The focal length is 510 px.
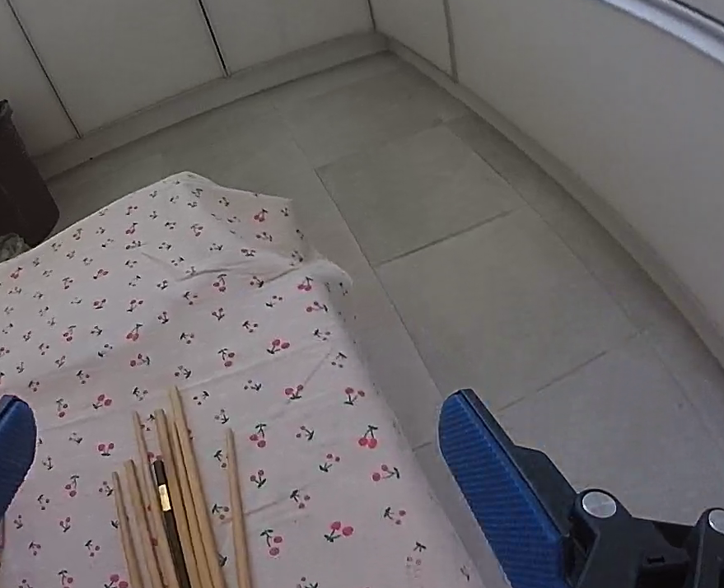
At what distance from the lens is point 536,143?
848 millimetres

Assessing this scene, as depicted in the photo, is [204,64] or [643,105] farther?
[204,64]

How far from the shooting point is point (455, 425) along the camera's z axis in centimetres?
11.2

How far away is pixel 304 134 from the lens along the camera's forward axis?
3.531 feet

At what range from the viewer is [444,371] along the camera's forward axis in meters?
0.660

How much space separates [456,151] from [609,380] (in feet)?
1.763

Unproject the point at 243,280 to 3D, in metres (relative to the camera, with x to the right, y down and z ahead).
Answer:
(-0.104, -0.012, 0.439)

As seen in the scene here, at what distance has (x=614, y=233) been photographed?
0.744 meters

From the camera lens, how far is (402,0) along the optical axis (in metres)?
0.989

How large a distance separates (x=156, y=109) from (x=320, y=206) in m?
0.567

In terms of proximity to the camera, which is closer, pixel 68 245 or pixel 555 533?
pixel 555 533

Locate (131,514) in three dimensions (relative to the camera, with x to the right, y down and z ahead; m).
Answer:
(-0.152, 0.159, 0.306)

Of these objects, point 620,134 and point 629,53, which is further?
point 620,134

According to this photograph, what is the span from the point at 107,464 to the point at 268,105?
1.043 meters

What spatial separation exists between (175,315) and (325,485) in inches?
7.93

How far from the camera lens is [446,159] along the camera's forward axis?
94.7 cm

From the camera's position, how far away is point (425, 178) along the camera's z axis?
36.18 inches

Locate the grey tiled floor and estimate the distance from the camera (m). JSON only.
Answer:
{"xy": [478, 243], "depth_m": 0.796}
